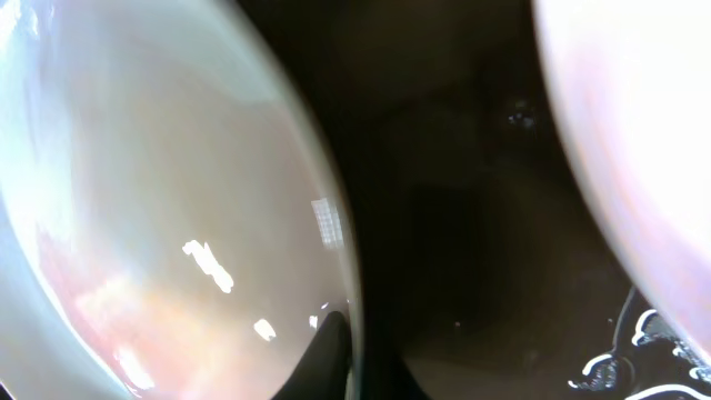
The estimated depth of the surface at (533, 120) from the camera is 2.9 in.
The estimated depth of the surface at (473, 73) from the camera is 3.0 in.
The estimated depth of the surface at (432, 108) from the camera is 3.2 in.
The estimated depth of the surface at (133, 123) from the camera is 4.3 in.
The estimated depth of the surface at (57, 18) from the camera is 4.1 in.
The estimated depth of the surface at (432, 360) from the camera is 3.9 in.
